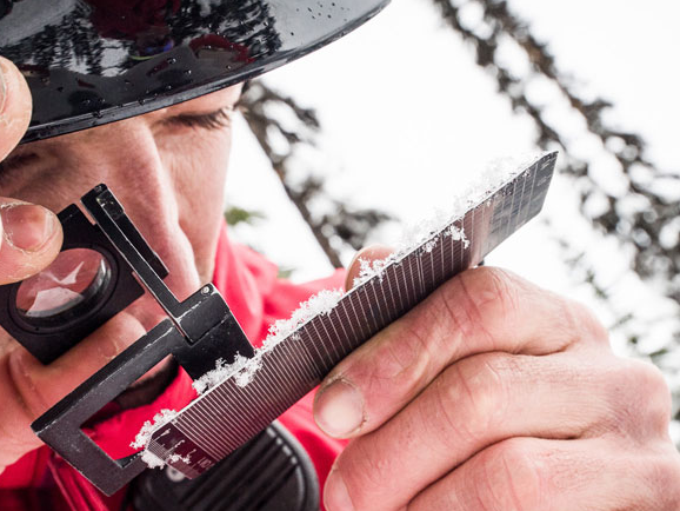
distance from camera to the grid ruler card	178 mm
